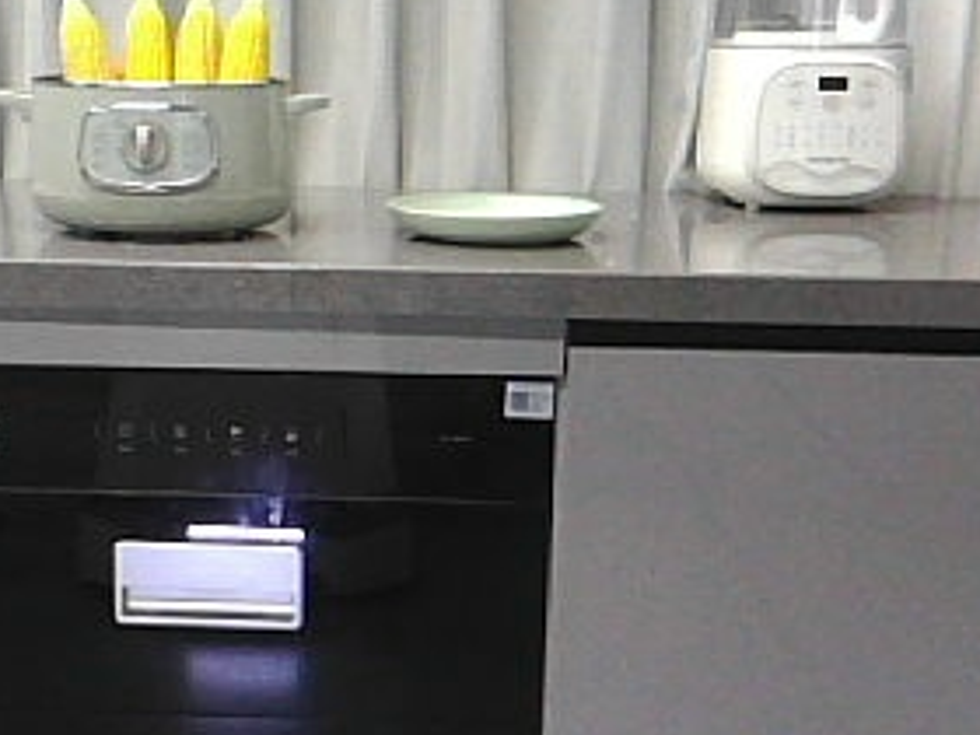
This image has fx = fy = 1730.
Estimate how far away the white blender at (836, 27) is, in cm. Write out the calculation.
Physical size ~ 20.7 cm
Opposite edges: (718, 17), (903, 34)
Apparent size = sqrt((903 - 718)**2 + (34 - 17)**2) = 186 px
Distance = focal length * physical size / apparent size = 1730 * 20.7 / 186 = 192.5 cm
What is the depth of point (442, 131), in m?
2.02
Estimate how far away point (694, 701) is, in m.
1.51
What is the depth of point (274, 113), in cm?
155.2
